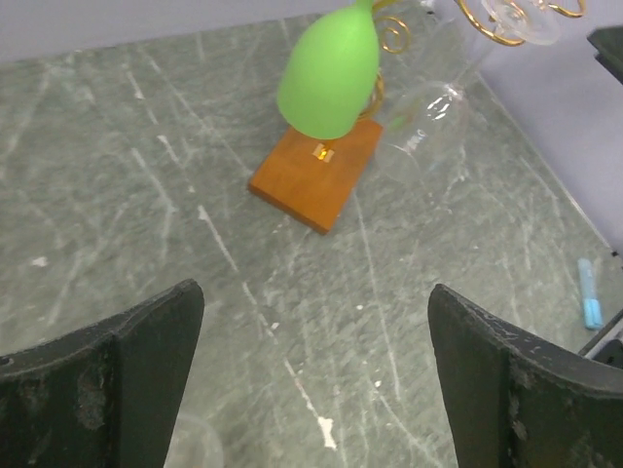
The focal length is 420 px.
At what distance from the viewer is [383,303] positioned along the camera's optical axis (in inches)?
21.44

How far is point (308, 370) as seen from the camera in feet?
1.58

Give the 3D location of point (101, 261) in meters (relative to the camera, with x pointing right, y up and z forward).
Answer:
(-0.230, -0.030, 0.471)

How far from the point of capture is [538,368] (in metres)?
0.07

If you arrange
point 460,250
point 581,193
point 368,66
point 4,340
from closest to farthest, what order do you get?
1. point 368,66
2. point 4,340
3. point 460,250
4. point 581,193

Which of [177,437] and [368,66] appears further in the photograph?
[177,437]

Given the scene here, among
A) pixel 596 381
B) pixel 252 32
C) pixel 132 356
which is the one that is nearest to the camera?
pixel 596 381

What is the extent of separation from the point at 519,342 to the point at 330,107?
0.30 meters

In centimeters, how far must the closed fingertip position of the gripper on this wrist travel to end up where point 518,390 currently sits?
8.4

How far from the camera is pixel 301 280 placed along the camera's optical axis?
52.6 cm

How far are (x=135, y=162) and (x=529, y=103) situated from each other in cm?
71.2

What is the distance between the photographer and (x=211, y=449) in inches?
16.69

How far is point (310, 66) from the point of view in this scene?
0.34m

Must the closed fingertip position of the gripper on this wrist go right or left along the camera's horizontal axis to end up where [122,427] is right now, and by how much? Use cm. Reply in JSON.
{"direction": "left", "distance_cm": 4.3}

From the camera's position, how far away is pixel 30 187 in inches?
19.01

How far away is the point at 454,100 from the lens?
340 millimetres

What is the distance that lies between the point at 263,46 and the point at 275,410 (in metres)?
0.54

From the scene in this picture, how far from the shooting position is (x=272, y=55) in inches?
26.35

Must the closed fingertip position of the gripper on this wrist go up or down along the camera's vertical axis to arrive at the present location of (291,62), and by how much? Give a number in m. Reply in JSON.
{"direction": "up", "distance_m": 0.162}

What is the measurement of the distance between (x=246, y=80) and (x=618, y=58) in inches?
18.40

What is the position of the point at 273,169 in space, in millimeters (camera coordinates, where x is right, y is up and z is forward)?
(-50, 85, 558)

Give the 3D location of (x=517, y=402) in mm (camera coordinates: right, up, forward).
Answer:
(38, -31, 75)

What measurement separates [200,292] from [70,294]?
36.8 centimetres

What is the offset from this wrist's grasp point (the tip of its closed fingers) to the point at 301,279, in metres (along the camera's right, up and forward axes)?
(-0.013, -0.038, 0.377)

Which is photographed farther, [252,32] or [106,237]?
[252,32]

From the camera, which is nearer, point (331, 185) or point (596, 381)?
point (596, 381)

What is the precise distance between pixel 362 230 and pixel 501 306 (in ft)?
0.77
